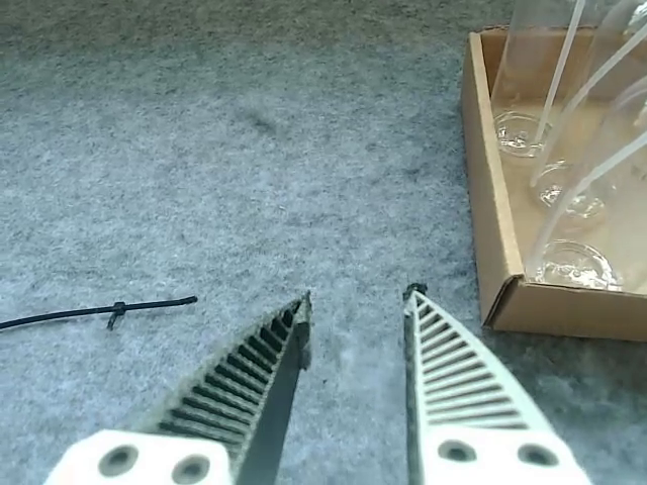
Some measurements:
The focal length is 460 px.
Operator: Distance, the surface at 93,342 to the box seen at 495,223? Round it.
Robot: 17 cm
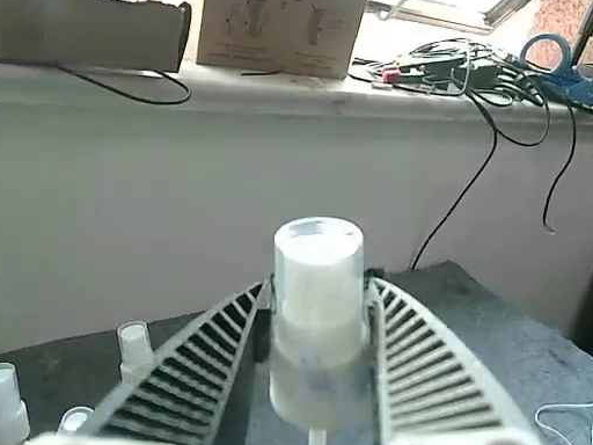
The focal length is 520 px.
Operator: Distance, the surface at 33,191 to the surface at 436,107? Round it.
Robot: 45 cm
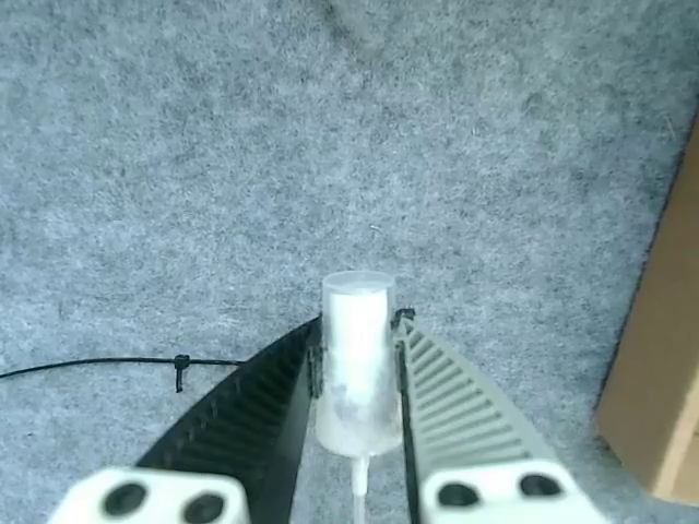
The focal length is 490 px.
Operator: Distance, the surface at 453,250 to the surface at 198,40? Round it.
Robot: 11 cm
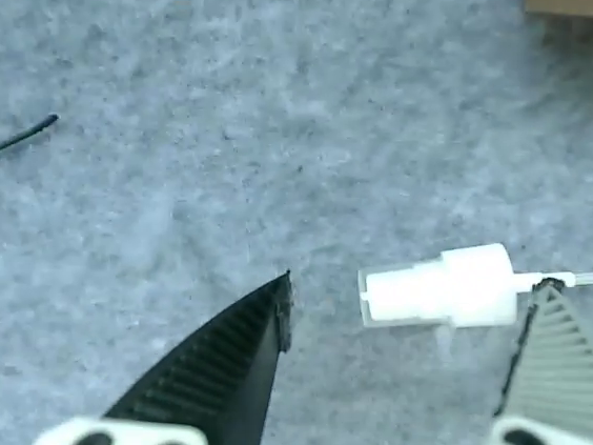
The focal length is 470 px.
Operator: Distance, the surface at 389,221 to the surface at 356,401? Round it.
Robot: 7 cm
